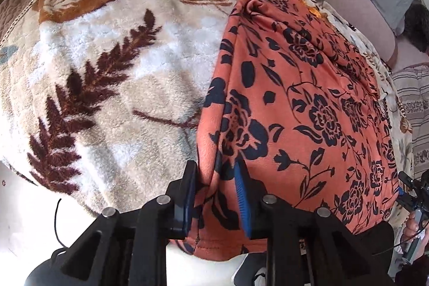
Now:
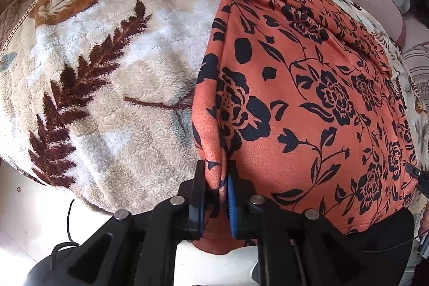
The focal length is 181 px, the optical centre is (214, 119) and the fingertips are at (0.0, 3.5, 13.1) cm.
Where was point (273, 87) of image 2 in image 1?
[272, 111]
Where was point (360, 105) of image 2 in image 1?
[347, 127]
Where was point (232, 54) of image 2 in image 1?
[238, 78]
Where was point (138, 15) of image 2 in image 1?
[148, 25]
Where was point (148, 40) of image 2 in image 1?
[157, 54]
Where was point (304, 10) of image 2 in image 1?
[303, 33]
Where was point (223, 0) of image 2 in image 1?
[230, 20]
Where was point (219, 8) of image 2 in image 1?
[227, 28]
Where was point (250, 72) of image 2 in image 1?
[253, 96]
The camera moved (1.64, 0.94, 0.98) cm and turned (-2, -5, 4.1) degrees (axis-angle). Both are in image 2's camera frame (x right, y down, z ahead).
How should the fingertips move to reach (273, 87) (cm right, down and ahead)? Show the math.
In image 1: (272, 111)
Lens distortion: small
Without the rotation = (272, 111) rotated by (2, 5, -4.1) degrees = (289, 99)
Shift in x = 289 - 273 = 16 px
Pixels from centre = 289 - 214 = 75 px
Depth = (focal length * move right - pixels from centre * move ahead) / shift = (181 * 1.64 - 75 * 0.98) / 16 = (296.84 - 73.5) / 16 = 223.34 / 16 = 14.0 cm
Right of the camera ~ 4.8 cm
Down from the camera ~ -2.6 cm
Offset = (right, down, depth) - fingertips = (4.8, -2.6, 14.0) - (0.0, 3.5, 13.1) = (4.8, -6.1, 0.9) cm
Between the fingers? no
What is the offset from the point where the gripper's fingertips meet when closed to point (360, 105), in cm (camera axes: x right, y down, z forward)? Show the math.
In image 1: (347, 127)
Lens distortion: too large to triangulate
Depth ~ 19.0 cm
Right of the camera ~ 20.3 cm
Down from the camera ~ -1.9 cm
Offset = (right, down, depth) - fingertips = (20.3, -1.9, 19.0) - (0.0, 3.5, 13.1) = (20.3, -5.4, 5.9) cm
Between the fingers? no
